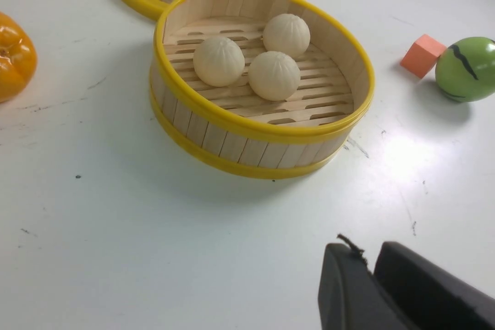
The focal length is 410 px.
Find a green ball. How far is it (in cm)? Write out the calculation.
Location: (465, 65)
Edges: (465, 38), (465, 101)
Size in the image = 101 - 38 = 63 px
Real size ≈ 7.3 cm
Depth = focal length · real size / size in the image = 410 · 7.3 / 63 = 47.5 cm
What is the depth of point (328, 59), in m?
0.47
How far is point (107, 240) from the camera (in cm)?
32.6
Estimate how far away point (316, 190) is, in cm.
40.0
